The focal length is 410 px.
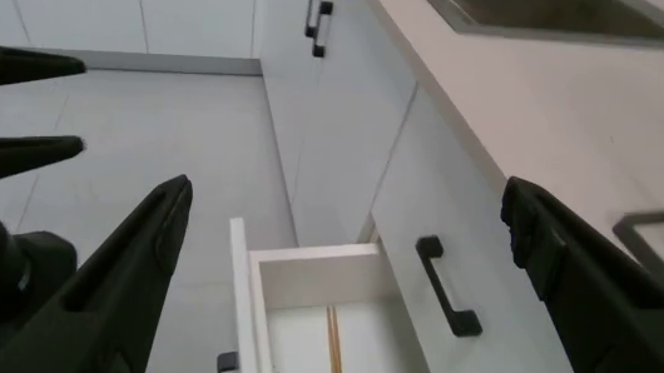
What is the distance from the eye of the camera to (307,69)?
974 millimetres

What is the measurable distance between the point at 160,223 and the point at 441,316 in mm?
357

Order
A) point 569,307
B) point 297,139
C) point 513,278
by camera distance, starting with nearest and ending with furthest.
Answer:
point 569,307, point 513,278, point 297,139

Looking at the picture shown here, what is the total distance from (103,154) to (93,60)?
52.6 cm

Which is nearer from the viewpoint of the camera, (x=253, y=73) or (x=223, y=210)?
(x=223, y=210)

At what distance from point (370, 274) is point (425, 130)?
26.2 cm

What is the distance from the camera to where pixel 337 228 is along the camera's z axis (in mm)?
731

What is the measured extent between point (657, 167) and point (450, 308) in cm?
19.1

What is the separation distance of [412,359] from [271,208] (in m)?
0.779

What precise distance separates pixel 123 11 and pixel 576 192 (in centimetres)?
169.4

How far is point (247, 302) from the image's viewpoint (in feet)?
1.442

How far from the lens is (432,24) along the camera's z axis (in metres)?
0.437

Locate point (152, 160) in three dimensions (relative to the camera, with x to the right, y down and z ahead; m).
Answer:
(-0.611, -0.087, 1.374)

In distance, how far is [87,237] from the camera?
1.122 m

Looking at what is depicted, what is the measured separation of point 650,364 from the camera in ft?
0.218

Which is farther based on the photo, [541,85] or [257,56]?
[257,56]

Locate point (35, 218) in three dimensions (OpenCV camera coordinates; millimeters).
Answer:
(-857, 92, 1149)

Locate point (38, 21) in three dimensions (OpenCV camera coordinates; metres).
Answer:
(-1.099, -0.617, 1.505)

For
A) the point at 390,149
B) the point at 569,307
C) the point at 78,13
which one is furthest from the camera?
the point at 78,13

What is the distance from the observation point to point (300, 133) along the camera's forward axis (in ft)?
3.507

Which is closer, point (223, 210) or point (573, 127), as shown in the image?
point (573, 127)

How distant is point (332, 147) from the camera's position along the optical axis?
76.3cm

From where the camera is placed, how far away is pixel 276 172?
4.588 feet
